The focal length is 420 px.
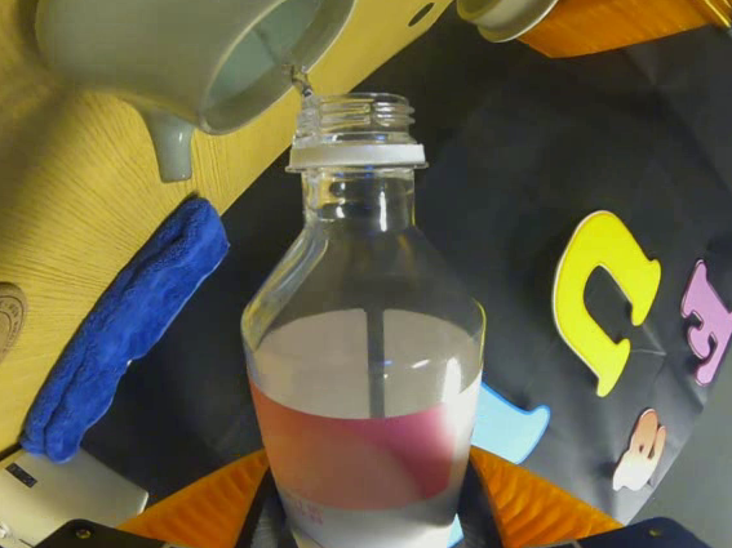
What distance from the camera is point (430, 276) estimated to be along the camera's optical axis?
0.087 m

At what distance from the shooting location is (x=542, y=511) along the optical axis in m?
0.082

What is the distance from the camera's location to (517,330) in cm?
64.0

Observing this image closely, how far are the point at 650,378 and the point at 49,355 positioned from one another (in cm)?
105.4

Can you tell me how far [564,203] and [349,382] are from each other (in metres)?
0.748

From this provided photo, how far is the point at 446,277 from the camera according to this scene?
0.295 feet

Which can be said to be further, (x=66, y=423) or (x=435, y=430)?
(x=66, y=423)

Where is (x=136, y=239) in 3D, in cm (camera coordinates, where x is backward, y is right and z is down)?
(-30.5, -19.2, -3.3)

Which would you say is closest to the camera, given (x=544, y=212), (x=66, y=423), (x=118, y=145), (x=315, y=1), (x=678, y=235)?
(x=315, y=1)

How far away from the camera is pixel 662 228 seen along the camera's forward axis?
0.790 m

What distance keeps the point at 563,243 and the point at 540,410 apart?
13.55 inches

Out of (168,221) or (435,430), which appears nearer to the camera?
(435,430)

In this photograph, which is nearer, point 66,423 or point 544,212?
point 66,423

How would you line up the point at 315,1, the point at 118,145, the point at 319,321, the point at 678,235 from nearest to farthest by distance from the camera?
the point at 319,321 → the point at 315,1 → the point at 118,145 → the point at 678,235

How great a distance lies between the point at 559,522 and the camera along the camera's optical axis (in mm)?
75

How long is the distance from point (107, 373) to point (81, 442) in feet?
0.662

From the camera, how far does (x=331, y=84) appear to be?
47.2 centimetres

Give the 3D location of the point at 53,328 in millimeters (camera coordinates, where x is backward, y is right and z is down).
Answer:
(-249, -242, 48)

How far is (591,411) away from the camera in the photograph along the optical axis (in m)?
0.685

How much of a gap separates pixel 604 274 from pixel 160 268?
29.71 inches

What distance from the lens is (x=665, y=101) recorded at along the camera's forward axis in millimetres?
791

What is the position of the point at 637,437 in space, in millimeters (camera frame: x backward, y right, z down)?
(-731, 628, 434)

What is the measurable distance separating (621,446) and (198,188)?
38.05 inches
